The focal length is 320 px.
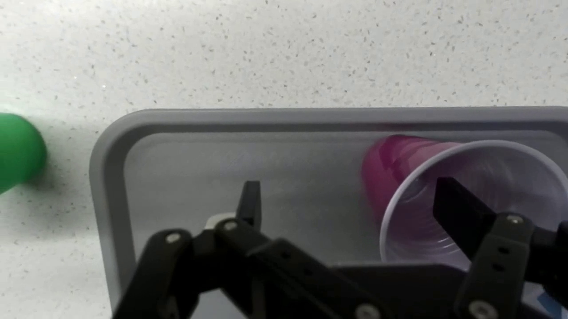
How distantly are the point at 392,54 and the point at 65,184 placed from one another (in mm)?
289

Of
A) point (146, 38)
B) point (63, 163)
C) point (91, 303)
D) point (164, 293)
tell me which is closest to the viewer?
point (164, 293)

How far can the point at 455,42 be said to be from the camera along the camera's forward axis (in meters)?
0.247

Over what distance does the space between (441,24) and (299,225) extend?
195 mm

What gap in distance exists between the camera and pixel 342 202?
27.7 cm

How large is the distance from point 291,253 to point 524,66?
0.261 metres

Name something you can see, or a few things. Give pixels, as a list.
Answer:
- purple cup (419, 201)

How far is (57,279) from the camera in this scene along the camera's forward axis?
29.8 cm

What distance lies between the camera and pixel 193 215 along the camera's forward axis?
28.0 centimetres

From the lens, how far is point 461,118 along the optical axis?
249mm

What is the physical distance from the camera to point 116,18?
0.242 metres

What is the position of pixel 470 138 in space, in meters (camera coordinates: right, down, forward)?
(0.149, -0.014, 0.263)

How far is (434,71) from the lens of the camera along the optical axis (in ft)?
0.827

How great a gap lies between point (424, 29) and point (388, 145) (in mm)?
93

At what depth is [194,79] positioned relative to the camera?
25.3cm

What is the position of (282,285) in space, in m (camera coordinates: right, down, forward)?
(-0.001, 0.034, 0.085)

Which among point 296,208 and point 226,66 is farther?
point 296,208

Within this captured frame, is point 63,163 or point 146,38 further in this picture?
point 63,163
